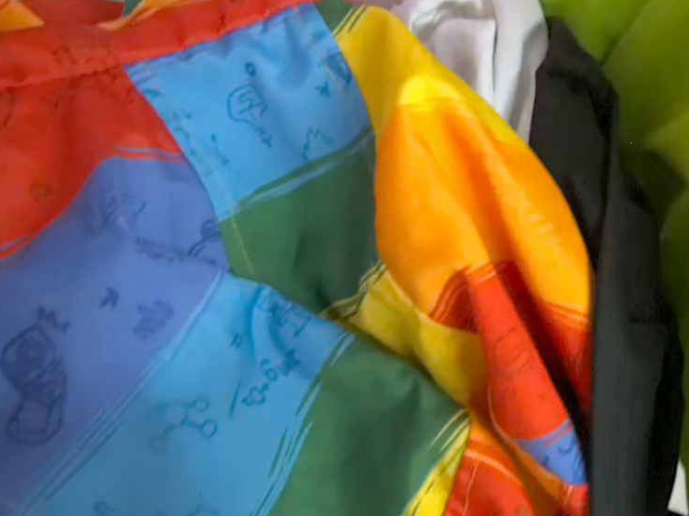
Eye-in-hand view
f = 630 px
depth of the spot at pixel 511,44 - 25.5 centimeters
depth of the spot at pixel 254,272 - 25.4 centimeters
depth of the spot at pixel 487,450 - 21.6 centimeters
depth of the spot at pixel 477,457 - 21.6 centimeters
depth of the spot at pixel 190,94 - 25.1 centimeters
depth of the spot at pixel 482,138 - 21.6 centimeters
